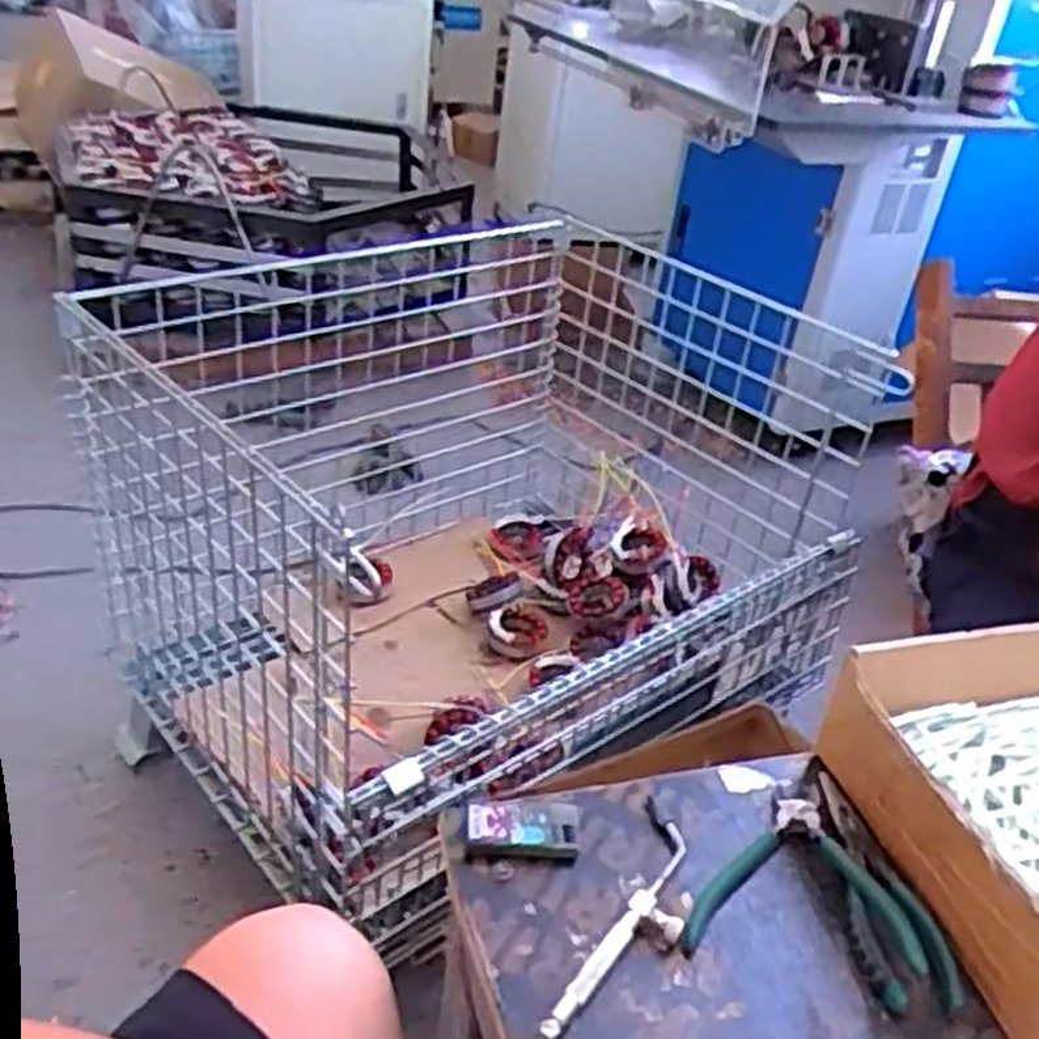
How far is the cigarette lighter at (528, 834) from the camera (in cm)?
61.5
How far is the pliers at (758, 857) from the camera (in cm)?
60.3
